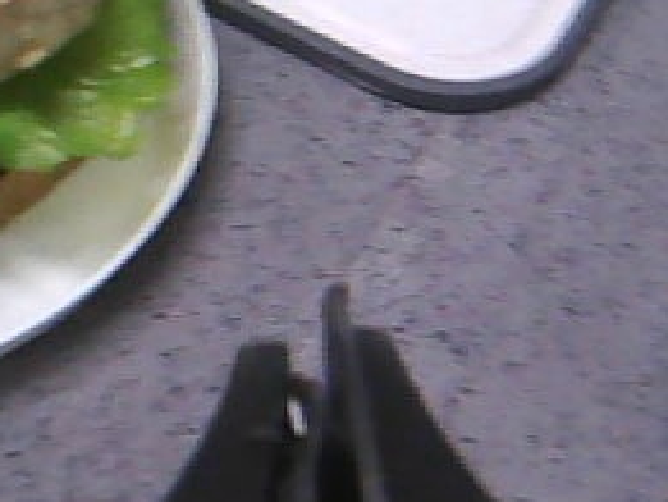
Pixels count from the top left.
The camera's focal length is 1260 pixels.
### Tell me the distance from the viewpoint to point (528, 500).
29.7 centimeters

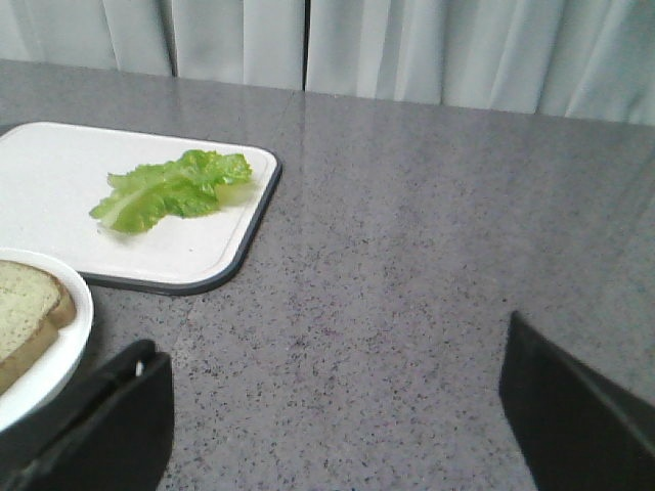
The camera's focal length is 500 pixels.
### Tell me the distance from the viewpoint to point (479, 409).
31.7 centimeters

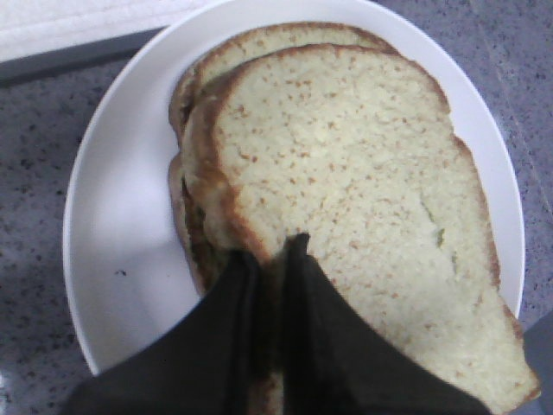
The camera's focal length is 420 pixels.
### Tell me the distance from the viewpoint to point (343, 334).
7.9 centimeters

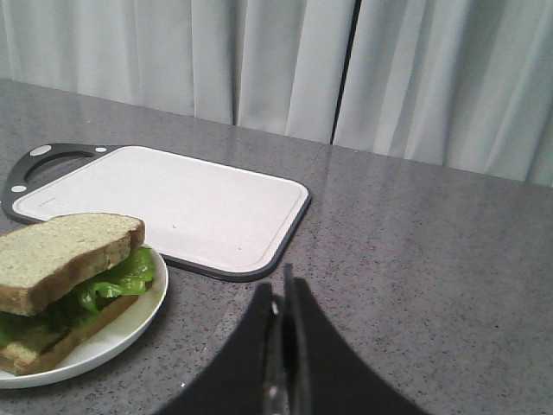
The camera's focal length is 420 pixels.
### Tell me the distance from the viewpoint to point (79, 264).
30.2 centimeters

